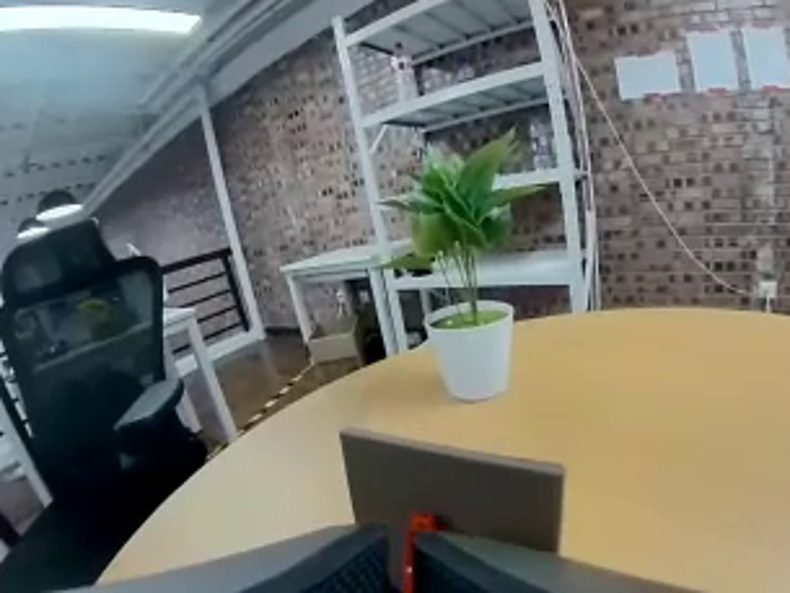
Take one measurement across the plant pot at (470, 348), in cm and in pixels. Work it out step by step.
Actual size ≈ 8.6 cm
Opposite edges: (433, 350), (508, 350)
Size in the image = 508 - 433 = 75 px
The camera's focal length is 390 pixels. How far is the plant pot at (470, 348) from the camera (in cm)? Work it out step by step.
Depth = focal length · actual size / size in the image = 390 · 8.6 / 75 = 44.7 cm
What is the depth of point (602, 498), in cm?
25.8
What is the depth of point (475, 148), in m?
2.03
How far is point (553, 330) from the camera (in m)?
0.60
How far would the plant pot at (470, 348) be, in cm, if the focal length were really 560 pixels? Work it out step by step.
Depth = focal length · actual size / size in the image = 560 · 8.6 / 75 = 64.2 cm
